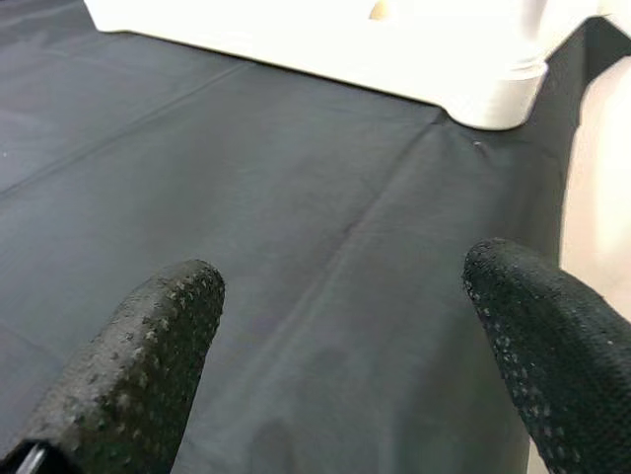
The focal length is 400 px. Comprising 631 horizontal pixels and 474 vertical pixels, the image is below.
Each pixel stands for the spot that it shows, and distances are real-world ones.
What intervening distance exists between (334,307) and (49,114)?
0.330m

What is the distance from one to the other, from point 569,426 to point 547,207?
21.9 centimetres

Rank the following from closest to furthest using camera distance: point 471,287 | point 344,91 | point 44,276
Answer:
point 471,287 → point 44,276 → point 344,91

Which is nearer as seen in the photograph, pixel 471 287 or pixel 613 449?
pixel 613 449

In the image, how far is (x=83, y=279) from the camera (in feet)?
0.725

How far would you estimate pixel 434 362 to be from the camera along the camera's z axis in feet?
0.557

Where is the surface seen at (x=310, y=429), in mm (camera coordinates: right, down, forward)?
(-3, 73, 151)

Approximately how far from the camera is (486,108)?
29.6 cm

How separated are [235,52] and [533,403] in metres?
0.411

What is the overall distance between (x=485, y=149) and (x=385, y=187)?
8.8 centimetres

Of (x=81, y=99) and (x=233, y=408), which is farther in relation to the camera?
(x=81, y=99)

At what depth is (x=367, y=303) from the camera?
198 mm

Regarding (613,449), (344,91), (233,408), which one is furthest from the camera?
(344,91)

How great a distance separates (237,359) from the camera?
176 millimetres

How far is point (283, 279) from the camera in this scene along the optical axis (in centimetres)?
21.4

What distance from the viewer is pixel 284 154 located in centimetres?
30.1

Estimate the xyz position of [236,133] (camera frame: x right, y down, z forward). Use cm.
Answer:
(-6.6, -8.2, 32.4)

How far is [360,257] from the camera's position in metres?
0.225

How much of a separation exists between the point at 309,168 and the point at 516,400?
0.750ft

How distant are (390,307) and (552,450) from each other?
0.414 feet

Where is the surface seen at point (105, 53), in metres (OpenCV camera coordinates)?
(-0.241, -0.205, 0.451)

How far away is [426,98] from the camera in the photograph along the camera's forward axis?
324 mm

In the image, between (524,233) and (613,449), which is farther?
(524,233)
